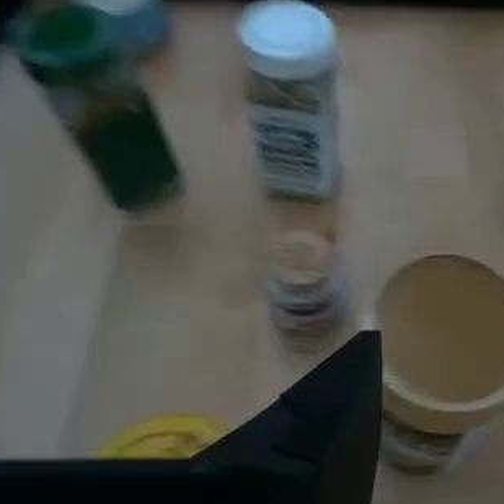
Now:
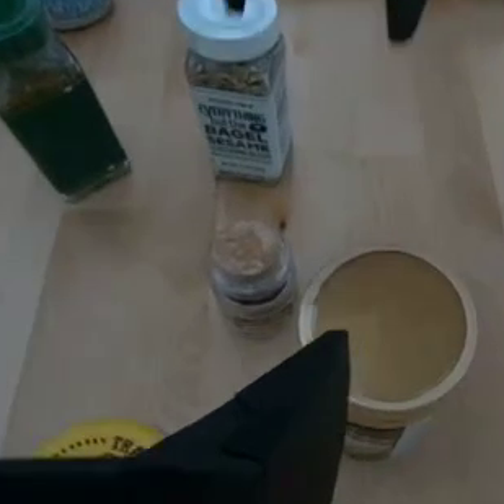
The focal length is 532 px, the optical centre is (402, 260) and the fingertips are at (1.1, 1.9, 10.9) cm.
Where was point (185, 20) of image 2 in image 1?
[247, 41]
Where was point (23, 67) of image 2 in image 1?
[97, 88]
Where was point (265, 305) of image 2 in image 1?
[316, 316]
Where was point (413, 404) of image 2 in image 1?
[475, 405]
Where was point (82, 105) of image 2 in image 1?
[146, 125]
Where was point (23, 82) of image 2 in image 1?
[97, 102]
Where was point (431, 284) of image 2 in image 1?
[489, 289]
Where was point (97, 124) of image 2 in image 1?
[158, 143]
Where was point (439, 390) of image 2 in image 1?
[501, 393]
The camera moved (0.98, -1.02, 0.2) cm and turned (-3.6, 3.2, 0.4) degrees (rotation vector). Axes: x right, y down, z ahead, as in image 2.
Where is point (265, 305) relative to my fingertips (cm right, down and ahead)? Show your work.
Match in image 1: (316, 316)
Lens distortion: small
With the camera's turn undone = (316, 316) rotated by (3.6, -3.2, -0.4) degrees = (286, 283)
Disparity in y = 283 - 305 = -22 px
Pixels from centre = 283 - 260 = 23 px
Depth = (focal length * move down - pixels from centre * move ahead) / disparity = (532 * (-1.02) - 23 * 0.2) / (-22) = (-542.64 - 4.6) / (-22) = -547.24 / (-22) = 24.9 cm
Right of the camera = (x - centre x) * depth / focal length = (265 - 402) * 24.9 / 532 = -6.4 cm
Down from the camera = (y - centre y) * depth / focal length = (305 - 260) * 24.9 / 532 = 2.1 cm
From the fingertips = (right, down, depth) - fingertips = (-6.4, 2.1, 24.9) - (1.1, 1.9, 10.9) = (-7.5, 0.2, 14.0) cm
Between the fingers? no
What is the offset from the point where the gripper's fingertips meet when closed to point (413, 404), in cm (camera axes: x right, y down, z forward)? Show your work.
Match in image 1: (475, 405)
Lens distortion: small
With the camera's turn undone = (475, 405) rotated by (3.6, -3.2, -0.4) degrees = (445, 368)
Disparity in y = 368 - 404 = -36 px
Pixels from centre = 368 - 260 = 108 px
Depth = (focal length * move down - pixels from centre * move ahead) / disparity = (532 * (-1.02) - 108 * 0.2) / (-36) = (-542.64 - 21.6) / (-36) = -564.24 / (-36) = 15.7 cm
Right of the camera = (x - centre x) * depth / focal length = (413 - 402) * 15.7 / 532 = 0.3 cm
Down from the camera = (y - centre y) * depth / focal length = (404 - 260) * 15.7 / 532 = 4.2 cm
From the fingertips = (right, down, depth) - fingertips = (0.3, 4.2, 15.7) - (1.1, 1.9, 10.9) = (-0.8, 2.3, 4.8) cm
Between the fingers? no
